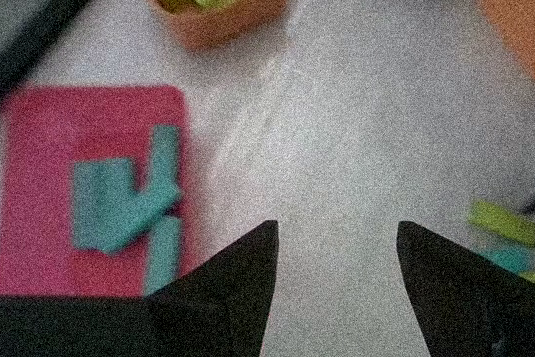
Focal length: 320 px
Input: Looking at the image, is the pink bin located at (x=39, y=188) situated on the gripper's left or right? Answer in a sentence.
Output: To line up with the pink bin located at (x=39, y=188), the gripper must shift left.
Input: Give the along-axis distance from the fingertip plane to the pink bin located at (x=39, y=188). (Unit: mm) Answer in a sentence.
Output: Along the gripper's pointing direction, the pink bin located at (x=39, y=188) lies ahead of the fingertips by 140 mm.
